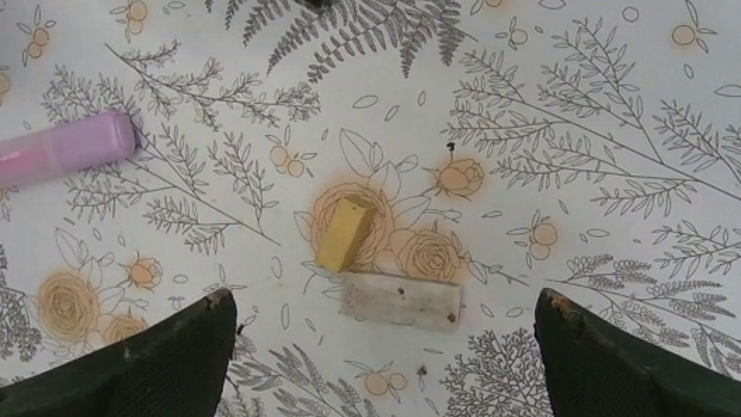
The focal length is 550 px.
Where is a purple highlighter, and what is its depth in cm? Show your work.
Position in the image: (100, 139)
Opposite edges: (32, 133), (46, 180)
Apparent size = sqrt((46 - 32)**2 + (180 - 133)**2) = 49 px
Physical size ~ 2.5 cm
Depth = focal length * physical size / apparent size = 550 * 2.5 / 49 = 28.1 cm
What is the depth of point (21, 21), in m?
0.293
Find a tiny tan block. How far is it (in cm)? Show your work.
Position in the image: (352, 216)
Opposite edges: (330, 269), (360, 200)
Apparent size = sqrt((360 - 330)**2 + (269 - 200)**2) = 75 px
Physical size ~ 3.4 cm
Depth = focal length * physical size / apparent size = 550 * 3.4 / 75 = 24.9 cm
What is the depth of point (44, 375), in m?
0.090
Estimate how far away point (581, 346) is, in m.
0.115
